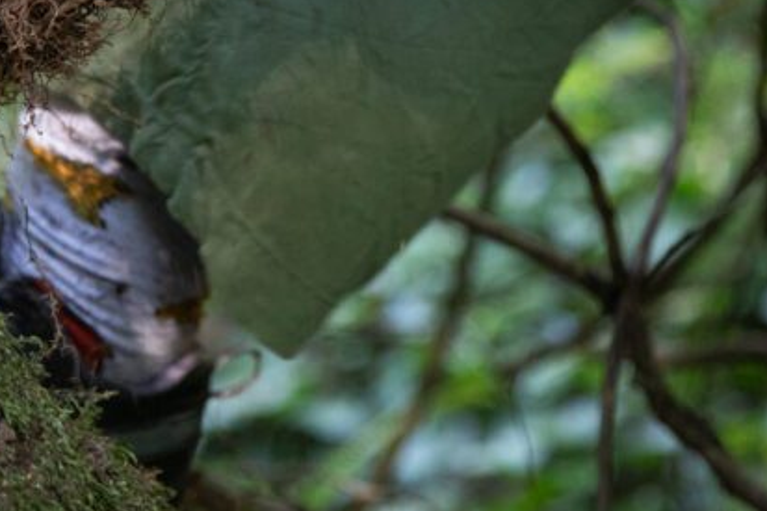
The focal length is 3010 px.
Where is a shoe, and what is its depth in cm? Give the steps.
Location: (99, 285)
Endpoints: (23, 117), (186, 474)
Size in the image = √((186 − 23)² + (474 − 117)²) = 392 px
Actual size ≈ 16.4 cm
Distance from the camera = focal length × actual size ÷ size in the image = 3010 × 16.4 ÷ 392 = 125.9 cm
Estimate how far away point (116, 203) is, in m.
1.26
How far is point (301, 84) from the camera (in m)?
1.24
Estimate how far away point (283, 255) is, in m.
1.25
